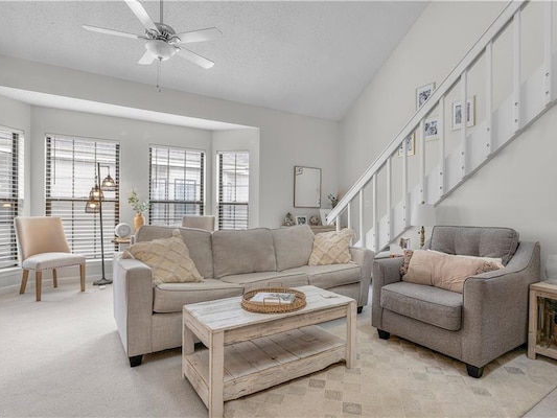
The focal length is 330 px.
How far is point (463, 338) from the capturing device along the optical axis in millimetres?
2154

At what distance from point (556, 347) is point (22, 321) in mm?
4660

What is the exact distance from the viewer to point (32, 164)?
4.76 metres

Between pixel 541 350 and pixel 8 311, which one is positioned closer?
pixel 541 350

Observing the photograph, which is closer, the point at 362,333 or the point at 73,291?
the point at 362,333

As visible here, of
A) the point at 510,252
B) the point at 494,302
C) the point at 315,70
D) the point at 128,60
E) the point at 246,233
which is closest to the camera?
the point at 494,302

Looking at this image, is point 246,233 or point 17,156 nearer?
point 246,233

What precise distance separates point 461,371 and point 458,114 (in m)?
3.29

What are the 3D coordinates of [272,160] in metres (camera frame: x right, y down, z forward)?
(-0.10, -0.85, 5.79)

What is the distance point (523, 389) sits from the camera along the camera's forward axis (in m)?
1.98

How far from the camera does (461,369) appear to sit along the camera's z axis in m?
2.23

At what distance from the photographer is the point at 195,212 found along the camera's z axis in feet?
19.8

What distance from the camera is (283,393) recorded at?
1989 millimetres

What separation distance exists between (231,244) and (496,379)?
2.39 m

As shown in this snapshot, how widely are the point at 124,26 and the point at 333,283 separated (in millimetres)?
3697

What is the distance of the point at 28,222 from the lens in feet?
14.0

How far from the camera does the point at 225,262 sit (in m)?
3.21

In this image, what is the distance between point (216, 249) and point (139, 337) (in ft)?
3.54

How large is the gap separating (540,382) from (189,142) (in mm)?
5510

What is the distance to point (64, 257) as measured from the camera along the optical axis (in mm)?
4170

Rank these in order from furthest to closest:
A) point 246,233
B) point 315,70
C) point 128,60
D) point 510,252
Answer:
point 315,70 → point 128,60 → point 246,233 → point 510,252

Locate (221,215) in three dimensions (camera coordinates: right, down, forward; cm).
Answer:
(-103, 12, 609)

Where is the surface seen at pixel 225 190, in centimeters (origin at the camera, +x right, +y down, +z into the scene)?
(-96, -34, 608)
